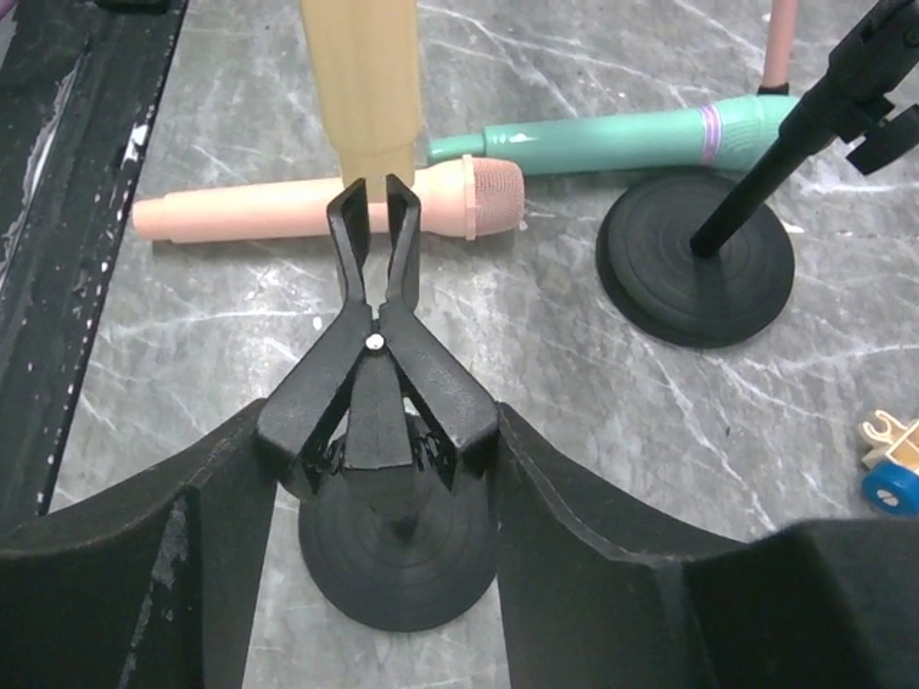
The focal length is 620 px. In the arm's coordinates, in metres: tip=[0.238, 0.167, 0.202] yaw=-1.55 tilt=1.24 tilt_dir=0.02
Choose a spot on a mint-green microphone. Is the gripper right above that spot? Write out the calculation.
Mint-green microphone: at (720, 135)
Spot straight below the gripper: (379, 419)
Gap right in the picture: about 0.193 m
Gap up in the picture: about 0.215 m
Picture right, in the arm's axes = (cos(yaw), sin(yaw)) = (cos(-1.55), sin(-1.55)) = (0.021, -1.000)
Picture up, in the arm's axes = (-sin(yaw), cos(yaw)) = (1.000, 0.021)
Move = gap right * picture right + gap up * picture up = 0.193 * (0.021, -1.000) + 0.215 * (1.000, 0.021) = (0.219, -0.188) m
Target = tip + move = (0.238, 0.167) + (0.219, -0.188) = (0.457, -0.021) m
Length of the move = sqrt(0.219^2 + (-0.188)^2) = 0.289 m
Lined up (within 0.02 m)? 0.289 >= 0.02, so no
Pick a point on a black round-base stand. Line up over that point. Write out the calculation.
Black round-base stand: at (702, 302)
Spot straight below the gripper: (379, 419)
Gap right in the picture: about 0.172 m
Gap up in the picture: about 0.113 m
Picture right, in the arm's axes = (cos(yaw), sin(yaw)) = (cos(-1.55), sin(-1.55)) = (0.021, -1.000)
Picture up, in the arm's axes = (-sin(yaw), cos(yaw)) = (1.000, 0.021)
Move = gap right * picture right + gap up * picture up = 0.172 * (0.021, -1.000) + 0.113 * (1.000, 0.021) = (0.117, -0.170) m
Target = tip + move = (0.238, 0.167) + (0.117, -0.170) = (0.355, -0.003) m
Length of the move = sqrt(0.117^2 + (-0.170)^2) = 0.206 m
Lined up before moving (within 0.02 m)? 0.206 >= 0.02, so no
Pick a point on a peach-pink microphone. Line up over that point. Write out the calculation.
Peach-pink microphone: at (470, 190)
Spot straight below the gripper: (379, 419)
Gap right in the picture: about 0.040 m
Gap up in the picture: about 0.170 m
Picture right, in the arm's axes = (cos(yaw), sin(yaw)) = (cos(-1.55), sin(-1.55)) = (0.021, -1.000)
Picture up, in the arm's axes = (-sin(yaw), cos(yaw)) = (1.000, 0.021)
Move = gap right * picture right + gap up * picture up = 0.040 * (0.021, -1.000) + 0.170 * (1.000, 0.021) = (0.171, -0.036) m
Target = tip + move = (0.238, 0.167) + (0.171, -0.036) = (0.409, 0.131) m
Length of the move = sqrt(0.171^2 + (-0.036)^2) = 0.175 m
Lined up before moving (within 0.02 m)? 0.175 >= 0.02, so no
